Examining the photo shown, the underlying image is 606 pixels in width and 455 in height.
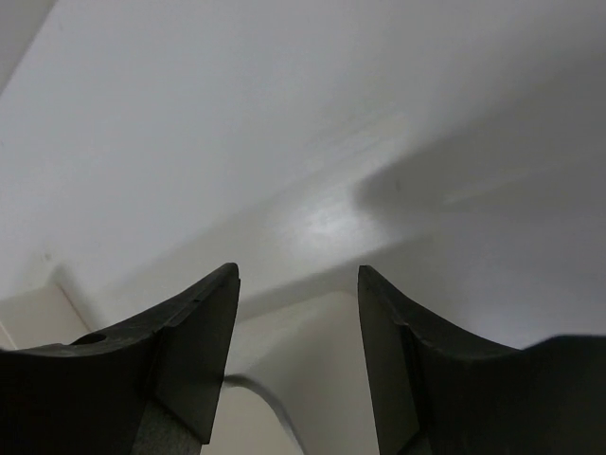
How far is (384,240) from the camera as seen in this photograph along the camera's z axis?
178mm

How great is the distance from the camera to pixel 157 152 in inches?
9.54

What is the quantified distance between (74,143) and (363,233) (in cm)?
24.7

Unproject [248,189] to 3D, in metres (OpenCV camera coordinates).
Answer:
(-0.036, -0.020, 0.212)

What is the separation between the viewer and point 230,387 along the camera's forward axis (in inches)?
10.83

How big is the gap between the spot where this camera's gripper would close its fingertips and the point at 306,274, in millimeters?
60

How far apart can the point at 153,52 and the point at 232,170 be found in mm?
86

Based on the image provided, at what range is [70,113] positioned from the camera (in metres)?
0.28

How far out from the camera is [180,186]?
24.0cm

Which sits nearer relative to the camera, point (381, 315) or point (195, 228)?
point (381, 315)

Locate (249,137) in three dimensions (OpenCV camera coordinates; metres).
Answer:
(-0.034, -0.047, 0.201)

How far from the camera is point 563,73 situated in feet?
0.41

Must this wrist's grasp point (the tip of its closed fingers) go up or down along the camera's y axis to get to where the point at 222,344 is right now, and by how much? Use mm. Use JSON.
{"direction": "down", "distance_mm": 22}

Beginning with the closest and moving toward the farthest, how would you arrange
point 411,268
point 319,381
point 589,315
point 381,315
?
point 381,315 < point 589,315 < point 411,268 < point 319,381

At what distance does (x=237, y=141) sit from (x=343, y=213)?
73mm

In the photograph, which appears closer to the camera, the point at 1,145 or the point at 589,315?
the point at 589,315

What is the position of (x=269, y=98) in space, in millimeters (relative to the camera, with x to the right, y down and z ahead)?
(-21, -64, 188)

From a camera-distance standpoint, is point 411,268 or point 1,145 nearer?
point 411,268

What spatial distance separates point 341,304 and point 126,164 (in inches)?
7.15

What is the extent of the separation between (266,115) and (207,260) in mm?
108

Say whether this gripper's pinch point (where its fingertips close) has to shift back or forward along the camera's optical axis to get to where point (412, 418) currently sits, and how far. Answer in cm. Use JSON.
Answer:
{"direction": "back", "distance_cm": 8.2}

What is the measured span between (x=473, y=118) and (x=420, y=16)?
44 millimetres

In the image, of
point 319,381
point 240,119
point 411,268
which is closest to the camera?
point 411,268

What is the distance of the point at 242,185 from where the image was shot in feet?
0.70

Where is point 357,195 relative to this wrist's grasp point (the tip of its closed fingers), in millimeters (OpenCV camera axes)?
(28, -33, 30)

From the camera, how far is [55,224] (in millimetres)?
343

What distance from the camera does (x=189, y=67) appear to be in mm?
208
